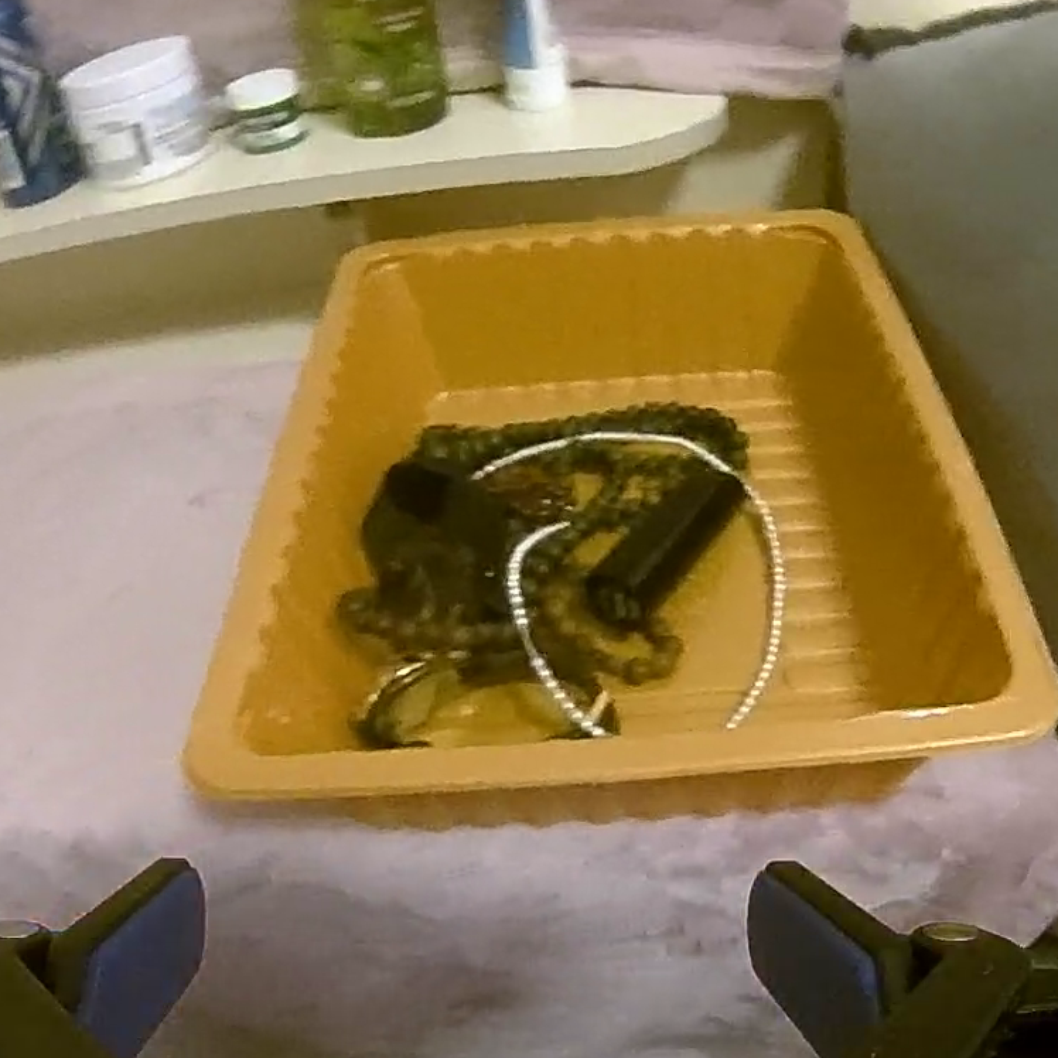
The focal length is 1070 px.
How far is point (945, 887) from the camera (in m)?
0.297
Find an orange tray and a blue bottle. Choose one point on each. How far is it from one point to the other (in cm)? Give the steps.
Orange tray: pixel (915, 649), depth ≈ 28.9 cm
Blue bottle: pixel (27, 133), depth ≈ 42.3 cm
Gap in the image plane ≈ 40.7 cm
Depth gap = 42.3 - 28.9 = 13.4 cm
Total distance = √(gap in the image plane² + depth gap²) = √(40.7² + 13.4²) = 42.8 cm
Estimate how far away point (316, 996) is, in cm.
34.6
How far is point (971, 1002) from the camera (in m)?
0.077
